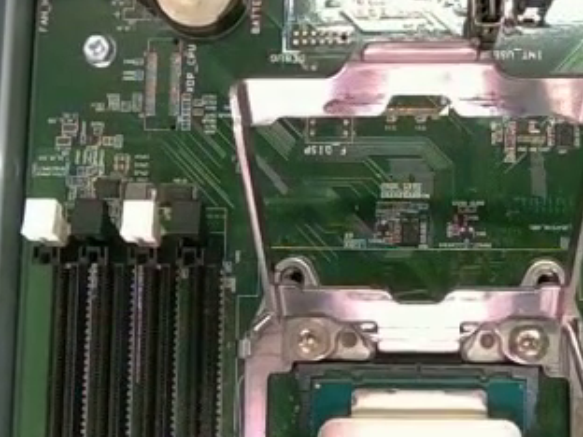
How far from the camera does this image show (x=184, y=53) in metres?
0.17

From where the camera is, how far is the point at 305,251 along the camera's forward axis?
0.17m

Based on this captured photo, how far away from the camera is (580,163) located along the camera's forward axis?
0.16 m

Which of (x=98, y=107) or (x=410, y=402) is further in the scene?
(x=98, y=107)

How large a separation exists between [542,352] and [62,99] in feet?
0.40

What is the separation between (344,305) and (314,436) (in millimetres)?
28

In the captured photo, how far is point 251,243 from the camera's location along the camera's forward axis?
6.67 inches

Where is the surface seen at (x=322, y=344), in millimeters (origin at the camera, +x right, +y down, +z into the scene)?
(7, 27, 160)

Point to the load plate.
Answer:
[423,96]

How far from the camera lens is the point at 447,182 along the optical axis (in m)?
0.16

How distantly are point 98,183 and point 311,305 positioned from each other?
2.22 inches

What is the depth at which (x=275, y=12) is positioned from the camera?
170 millimetres

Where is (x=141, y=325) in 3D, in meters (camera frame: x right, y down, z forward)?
(-0.032, 0.023, 0.169)

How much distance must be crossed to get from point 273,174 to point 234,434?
57mm

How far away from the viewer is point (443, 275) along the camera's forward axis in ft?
0.53

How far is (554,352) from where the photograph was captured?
0.16 metres

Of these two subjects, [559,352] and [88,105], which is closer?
[559,352]
